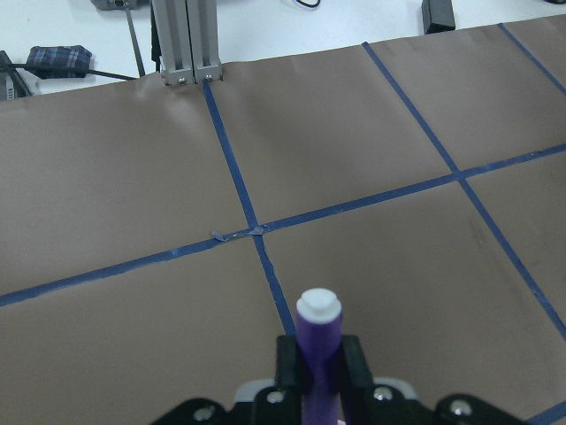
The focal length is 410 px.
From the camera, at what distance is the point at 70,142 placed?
436mm

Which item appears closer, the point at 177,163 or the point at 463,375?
the point at 463,375

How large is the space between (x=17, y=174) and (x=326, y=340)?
0.401 meters

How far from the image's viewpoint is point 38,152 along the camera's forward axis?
16.73 inches

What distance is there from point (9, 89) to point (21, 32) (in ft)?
0.461

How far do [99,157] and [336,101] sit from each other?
282 mm

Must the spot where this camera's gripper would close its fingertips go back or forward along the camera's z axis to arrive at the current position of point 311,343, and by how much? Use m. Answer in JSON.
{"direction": "back", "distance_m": 0.025}

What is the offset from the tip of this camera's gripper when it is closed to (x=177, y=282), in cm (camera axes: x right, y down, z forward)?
(-10.9, 0.4, 20.8)

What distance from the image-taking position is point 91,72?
53.9 centimetres

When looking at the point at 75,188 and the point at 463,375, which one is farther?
the point at 75,188

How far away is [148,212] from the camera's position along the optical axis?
402 millimetres

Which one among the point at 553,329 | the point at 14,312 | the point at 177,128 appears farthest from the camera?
the point at 177,128

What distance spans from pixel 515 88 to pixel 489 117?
0.264 ft

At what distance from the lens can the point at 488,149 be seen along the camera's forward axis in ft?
1.622

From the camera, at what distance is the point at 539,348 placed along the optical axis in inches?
14.64

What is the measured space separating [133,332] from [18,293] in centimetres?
10.7

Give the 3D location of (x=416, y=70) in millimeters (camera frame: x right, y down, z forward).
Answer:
(177, -195, 556)

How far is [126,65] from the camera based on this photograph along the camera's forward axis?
0.586 meters

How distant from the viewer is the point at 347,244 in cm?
40.6

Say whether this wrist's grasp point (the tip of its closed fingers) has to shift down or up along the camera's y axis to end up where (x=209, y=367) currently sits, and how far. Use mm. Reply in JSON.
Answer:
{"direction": "down", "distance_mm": 68}

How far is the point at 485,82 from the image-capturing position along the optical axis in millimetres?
558

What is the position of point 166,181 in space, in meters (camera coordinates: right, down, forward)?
(-0.122, -0.034, 0.423)

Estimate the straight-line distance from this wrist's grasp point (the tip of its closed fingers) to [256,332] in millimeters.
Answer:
201

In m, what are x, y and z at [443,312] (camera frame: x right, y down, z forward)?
(0.147, 0.091, 0.381)

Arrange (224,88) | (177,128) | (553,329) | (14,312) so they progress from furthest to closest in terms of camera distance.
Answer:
(224,88) > (177,128) > (553,329) > (14,312)

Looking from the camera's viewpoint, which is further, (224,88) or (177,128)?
(224,88)

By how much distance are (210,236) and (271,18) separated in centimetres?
43.7
